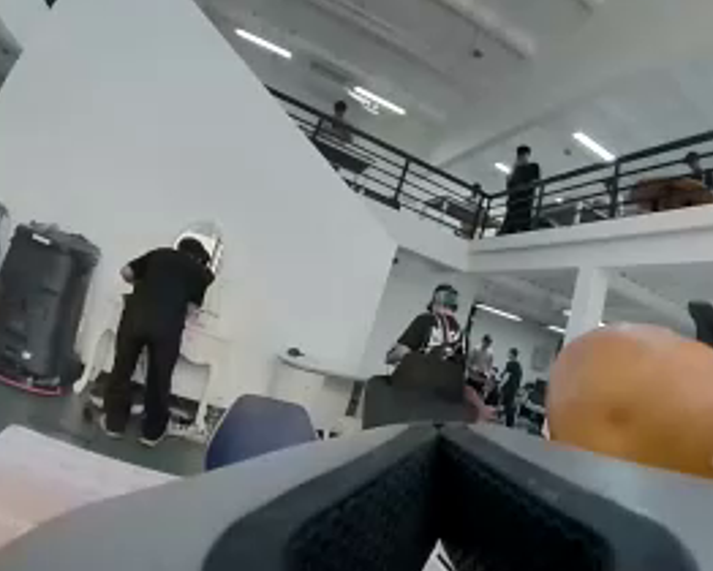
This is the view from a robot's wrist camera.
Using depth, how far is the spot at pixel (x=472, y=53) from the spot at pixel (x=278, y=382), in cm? approx. 561.6 cm
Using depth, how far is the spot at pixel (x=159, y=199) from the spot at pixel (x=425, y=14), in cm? approx. 476.3 cm
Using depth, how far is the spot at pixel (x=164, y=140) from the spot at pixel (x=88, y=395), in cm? approx. 197.3 cm
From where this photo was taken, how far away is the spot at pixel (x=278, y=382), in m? approx. 3.271 m
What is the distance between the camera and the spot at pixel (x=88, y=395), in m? approx. 2.658 m
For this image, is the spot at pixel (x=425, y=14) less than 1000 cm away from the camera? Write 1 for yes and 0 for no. 1
